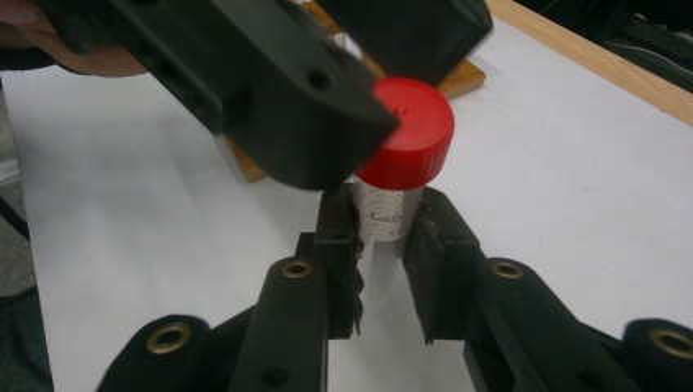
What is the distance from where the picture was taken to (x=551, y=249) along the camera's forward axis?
238 mm

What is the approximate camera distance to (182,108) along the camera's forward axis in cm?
30.9

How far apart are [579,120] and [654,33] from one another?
76.13 inches

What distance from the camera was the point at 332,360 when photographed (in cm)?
19.0

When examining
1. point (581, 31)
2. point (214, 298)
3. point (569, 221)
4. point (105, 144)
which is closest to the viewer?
point (214, 298)

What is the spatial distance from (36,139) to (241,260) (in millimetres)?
205

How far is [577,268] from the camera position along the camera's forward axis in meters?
0.230

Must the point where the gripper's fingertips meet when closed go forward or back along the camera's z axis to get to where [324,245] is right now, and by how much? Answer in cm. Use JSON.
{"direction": "back", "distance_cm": 3.8}

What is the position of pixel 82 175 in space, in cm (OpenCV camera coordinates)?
(-19.4, -1.5, 25.9)

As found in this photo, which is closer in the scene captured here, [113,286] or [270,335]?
[270,335]

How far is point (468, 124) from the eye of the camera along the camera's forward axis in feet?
1.017

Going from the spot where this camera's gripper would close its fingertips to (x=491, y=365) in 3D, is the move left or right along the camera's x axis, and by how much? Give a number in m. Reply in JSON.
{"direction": "right", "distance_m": 0.019}

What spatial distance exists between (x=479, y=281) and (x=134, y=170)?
0.271 metres

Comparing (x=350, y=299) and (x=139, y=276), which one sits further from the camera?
(x=139, y=276)

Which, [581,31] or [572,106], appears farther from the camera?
[581,31]

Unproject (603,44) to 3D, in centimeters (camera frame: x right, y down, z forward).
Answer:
(114.4, -66.8, 156.2)

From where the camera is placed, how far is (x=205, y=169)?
0.881ft

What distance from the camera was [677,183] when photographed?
0.277 m

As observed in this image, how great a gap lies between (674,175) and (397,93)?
330 millimetres

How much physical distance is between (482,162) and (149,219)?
0.820ft

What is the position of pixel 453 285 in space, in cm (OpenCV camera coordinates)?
(2.3, 1.9, 7.5)

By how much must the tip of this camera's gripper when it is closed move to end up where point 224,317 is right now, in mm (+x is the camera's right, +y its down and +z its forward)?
(-78, 63, 89)

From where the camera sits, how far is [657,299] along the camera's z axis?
0.718 ft

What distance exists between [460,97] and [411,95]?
0.289m

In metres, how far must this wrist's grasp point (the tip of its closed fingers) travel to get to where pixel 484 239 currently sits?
0.156

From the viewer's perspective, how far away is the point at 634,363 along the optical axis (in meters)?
0.055

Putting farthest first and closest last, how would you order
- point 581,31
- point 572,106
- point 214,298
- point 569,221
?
point 581,31 > point 572,106 > point 569,221 > point 214,298
